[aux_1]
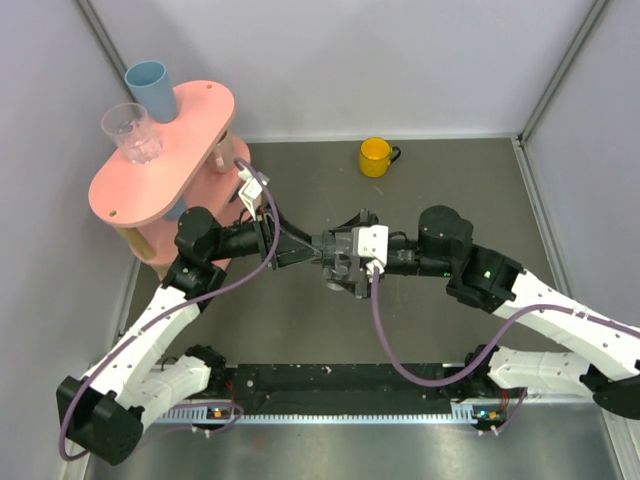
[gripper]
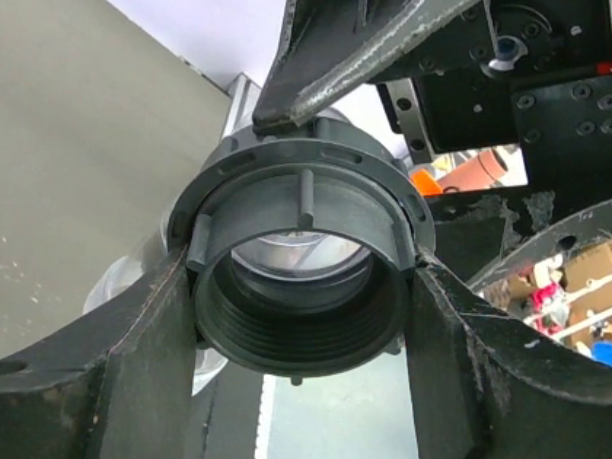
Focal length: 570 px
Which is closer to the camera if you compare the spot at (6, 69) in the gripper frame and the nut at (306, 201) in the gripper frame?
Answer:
the nut at (306, 201) in the gripper frame
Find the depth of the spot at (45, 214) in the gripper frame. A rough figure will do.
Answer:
0.49 meters
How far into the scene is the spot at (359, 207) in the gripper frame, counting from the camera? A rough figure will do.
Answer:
0.13 meters
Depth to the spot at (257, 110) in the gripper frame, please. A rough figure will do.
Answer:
0.14 meters
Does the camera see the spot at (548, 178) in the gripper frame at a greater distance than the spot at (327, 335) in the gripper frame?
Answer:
yes
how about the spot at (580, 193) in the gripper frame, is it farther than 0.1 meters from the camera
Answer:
yes
